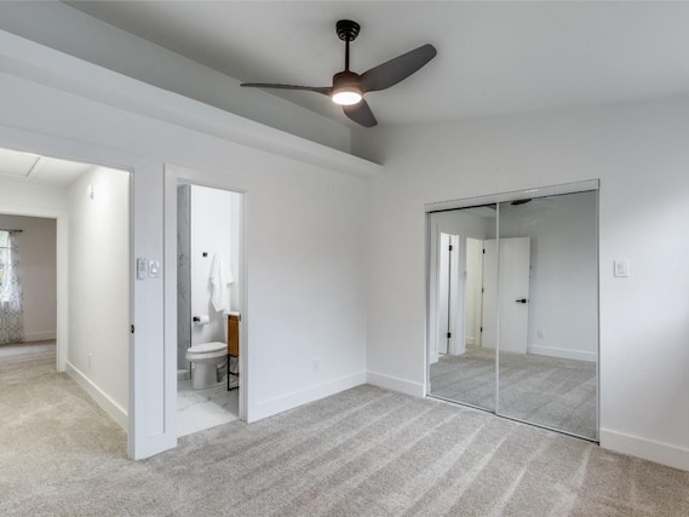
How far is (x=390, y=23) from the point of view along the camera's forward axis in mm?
2320

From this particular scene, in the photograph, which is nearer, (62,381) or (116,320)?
(116,320)

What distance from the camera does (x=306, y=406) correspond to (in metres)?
3.76

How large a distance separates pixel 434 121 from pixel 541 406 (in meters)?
2.95

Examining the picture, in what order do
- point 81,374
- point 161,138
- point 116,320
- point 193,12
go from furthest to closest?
point 81,374 > point 116,320 > point 161,138 > point 193,12

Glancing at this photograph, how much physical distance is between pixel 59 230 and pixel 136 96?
3.72 metres

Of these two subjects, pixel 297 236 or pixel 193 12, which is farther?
pixel 297 236

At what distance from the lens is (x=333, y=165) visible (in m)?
3.99

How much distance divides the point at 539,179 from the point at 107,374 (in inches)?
176

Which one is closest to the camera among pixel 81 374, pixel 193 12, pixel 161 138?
pixel 193 12

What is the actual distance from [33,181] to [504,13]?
18.4ft

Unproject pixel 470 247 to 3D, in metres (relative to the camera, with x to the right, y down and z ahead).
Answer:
(1.32, -0.12, 4.01)

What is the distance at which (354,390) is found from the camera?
4254 mm

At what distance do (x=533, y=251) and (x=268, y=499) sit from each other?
9.89 ft

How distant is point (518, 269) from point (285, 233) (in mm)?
2285

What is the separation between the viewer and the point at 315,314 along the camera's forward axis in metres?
3.99

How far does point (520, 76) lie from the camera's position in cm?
279

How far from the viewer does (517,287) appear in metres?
3.66

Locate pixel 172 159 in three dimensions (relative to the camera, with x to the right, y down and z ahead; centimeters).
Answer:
(-133, -77, 284)

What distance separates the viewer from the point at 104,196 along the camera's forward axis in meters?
3.79

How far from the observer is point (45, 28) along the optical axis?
2297 millimetres

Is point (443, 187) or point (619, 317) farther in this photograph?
point (443, 187)

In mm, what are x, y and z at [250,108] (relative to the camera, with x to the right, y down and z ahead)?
(-897, -1419, 3506)
